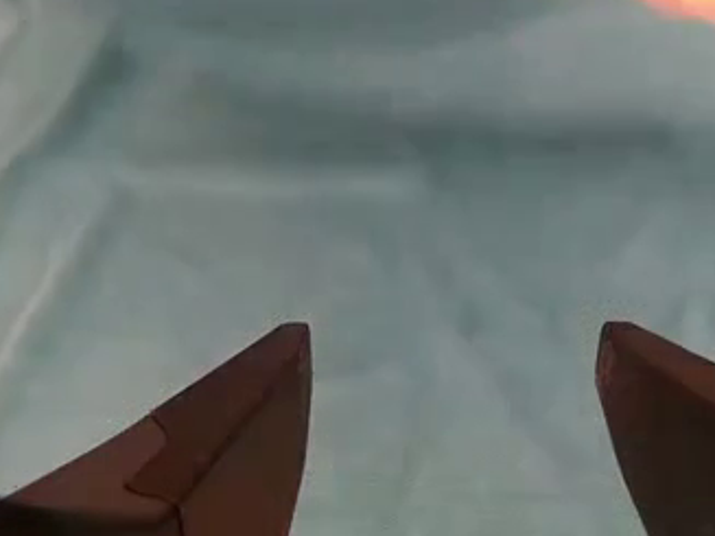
How far from pixel [615, 147] is the towel located at [425, 215]?
7.7 cm.
At what distance from the camera does the towel located at [425, 215] appear?
27.9 cm.
Does pixel [22, 379] lie farther from the camera than pixel [536, 239]? True or false?
True.
Quick one: pixel [145, 386] nearer the lens than pixel [615, 147]? True or false?
False.
What distance separates pixel [479, 486] from the camera?
26.2 cm.
How far is pixel [431, 134] from where the picture was taken?
28.3 cm.
What distance is there between pixel [22, 379] and pixel [309, 60]?
19.0 cm.
